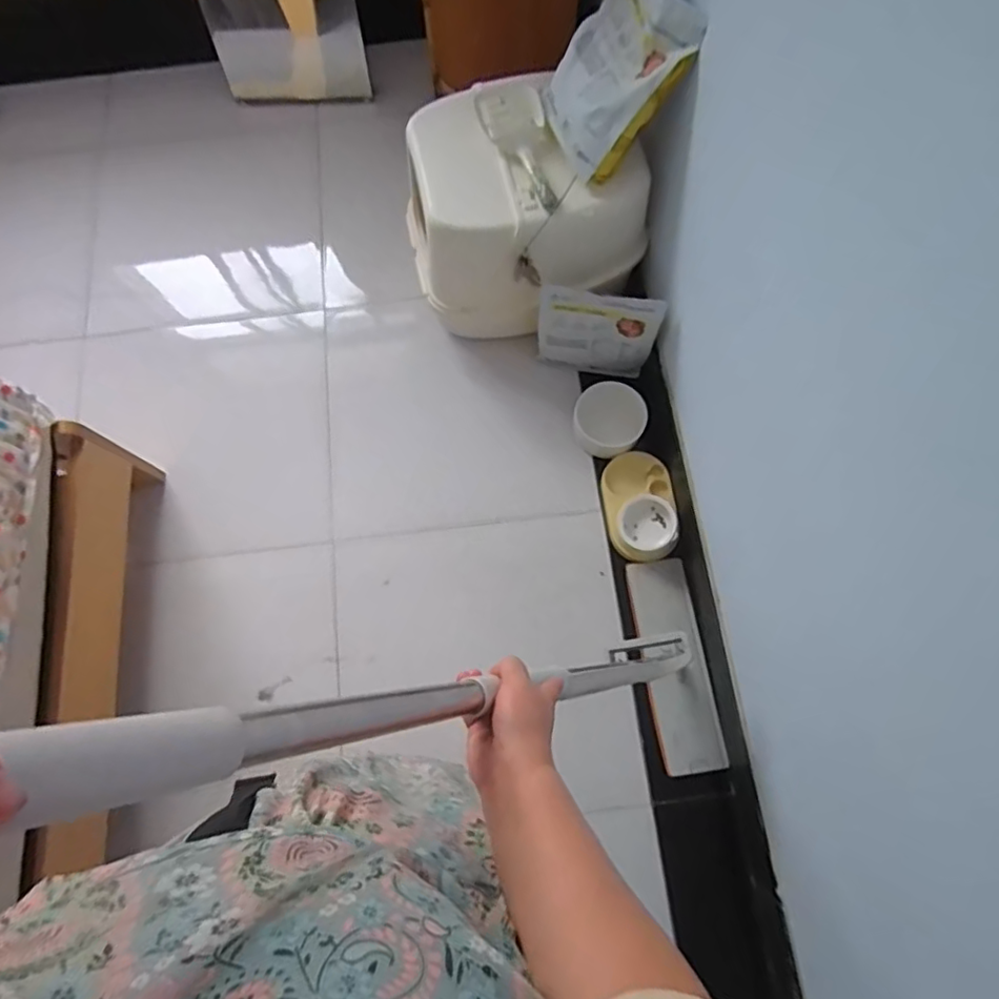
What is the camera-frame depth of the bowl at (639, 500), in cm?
133.8
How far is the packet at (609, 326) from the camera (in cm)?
134.9
